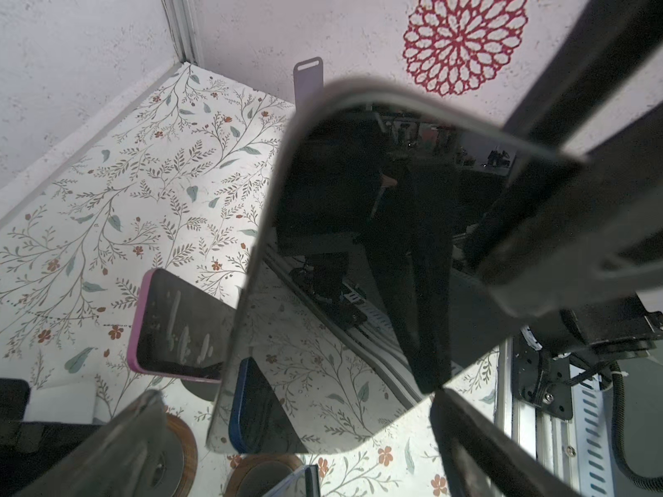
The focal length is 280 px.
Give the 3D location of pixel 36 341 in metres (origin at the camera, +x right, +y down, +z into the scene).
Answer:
(-0.355, 0.105, 0.299)

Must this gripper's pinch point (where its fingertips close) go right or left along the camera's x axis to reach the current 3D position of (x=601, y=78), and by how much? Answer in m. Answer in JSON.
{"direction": "right", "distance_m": 0.053}

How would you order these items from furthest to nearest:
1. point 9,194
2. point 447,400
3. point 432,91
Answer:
point 432,91, point 9,194, point 447,400

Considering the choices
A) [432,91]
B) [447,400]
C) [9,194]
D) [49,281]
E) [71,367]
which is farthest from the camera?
[432,91]

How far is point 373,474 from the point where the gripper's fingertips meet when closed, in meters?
0.296

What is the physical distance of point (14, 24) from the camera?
12.55 inches

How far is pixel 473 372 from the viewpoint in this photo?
15.51 inches

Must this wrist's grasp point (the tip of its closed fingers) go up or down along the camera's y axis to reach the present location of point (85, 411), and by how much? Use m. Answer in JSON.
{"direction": "down", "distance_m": 0.118}

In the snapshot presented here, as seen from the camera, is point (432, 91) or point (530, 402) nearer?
point (530, 402)

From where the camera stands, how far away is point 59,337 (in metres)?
0.306

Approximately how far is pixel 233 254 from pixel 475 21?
489 millimetres

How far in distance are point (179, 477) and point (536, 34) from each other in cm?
60.5

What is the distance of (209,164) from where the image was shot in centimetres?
46.3

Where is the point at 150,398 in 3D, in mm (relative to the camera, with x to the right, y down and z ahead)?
(-54, 42, 78)

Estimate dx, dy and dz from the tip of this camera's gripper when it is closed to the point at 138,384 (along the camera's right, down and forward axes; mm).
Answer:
(-215, 99, 210)

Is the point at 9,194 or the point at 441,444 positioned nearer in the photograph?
the point at 441,444

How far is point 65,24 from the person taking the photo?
374 millimetres

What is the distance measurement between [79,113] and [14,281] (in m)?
0.288

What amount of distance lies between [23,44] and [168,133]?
20.1 centimetres

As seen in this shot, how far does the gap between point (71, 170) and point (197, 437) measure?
52.9 centimetres

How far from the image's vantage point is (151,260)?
0.371 meters

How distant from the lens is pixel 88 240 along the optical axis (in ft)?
1.196

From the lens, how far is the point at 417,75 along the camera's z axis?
52.1cm

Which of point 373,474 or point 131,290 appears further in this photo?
point 131,290

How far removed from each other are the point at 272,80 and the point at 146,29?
255mm

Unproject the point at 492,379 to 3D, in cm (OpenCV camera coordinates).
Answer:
(21.0, 16.2, 39.5)

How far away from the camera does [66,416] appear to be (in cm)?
27.2
